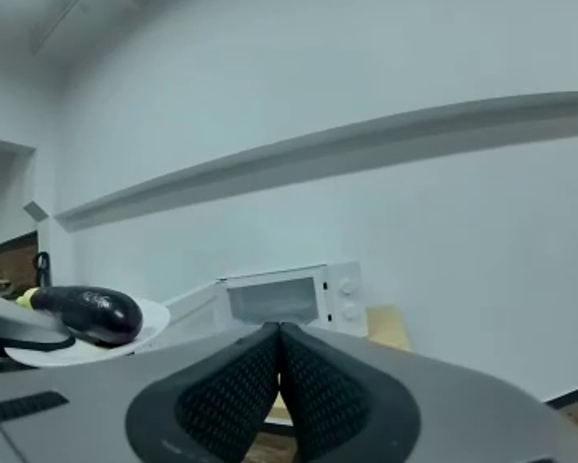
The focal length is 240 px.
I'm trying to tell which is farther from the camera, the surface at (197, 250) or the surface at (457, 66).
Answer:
the surface at (197, 250)
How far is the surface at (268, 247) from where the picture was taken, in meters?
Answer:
1.148 m
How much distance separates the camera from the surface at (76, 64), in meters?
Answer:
1.655 m
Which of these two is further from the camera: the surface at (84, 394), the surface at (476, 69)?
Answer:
the surface at (476, 69)
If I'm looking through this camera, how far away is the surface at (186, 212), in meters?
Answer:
1.301 m
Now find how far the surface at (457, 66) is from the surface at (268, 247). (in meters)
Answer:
1.147 m
